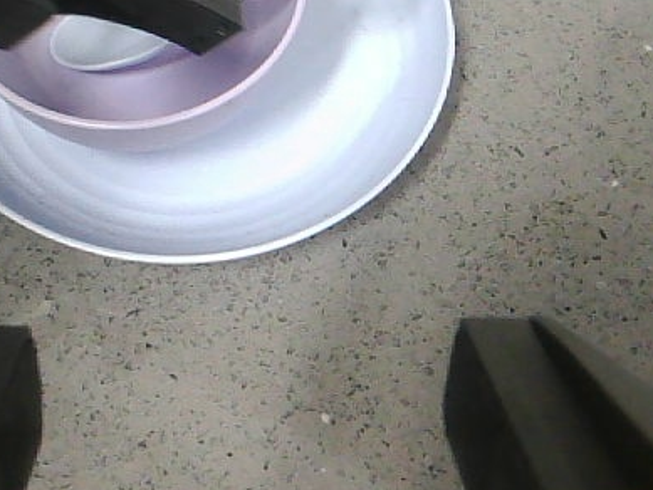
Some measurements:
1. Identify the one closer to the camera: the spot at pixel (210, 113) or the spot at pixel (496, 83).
The spot at pixel (210, 113)
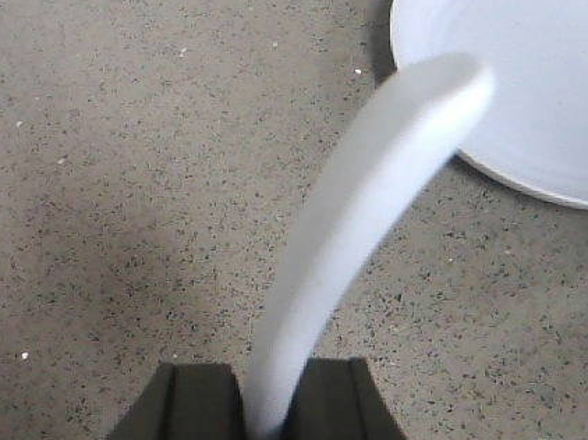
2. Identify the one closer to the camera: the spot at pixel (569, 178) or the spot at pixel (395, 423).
The spot at pixel (395, 423)
